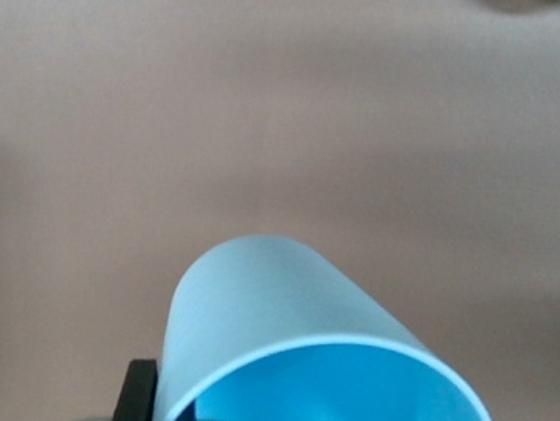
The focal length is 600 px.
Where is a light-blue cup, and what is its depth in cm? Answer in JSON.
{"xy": [318, 364], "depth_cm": 20.1}
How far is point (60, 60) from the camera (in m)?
0.432
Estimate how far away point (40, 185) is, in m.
0.461
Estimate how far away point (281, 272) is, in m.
0.162
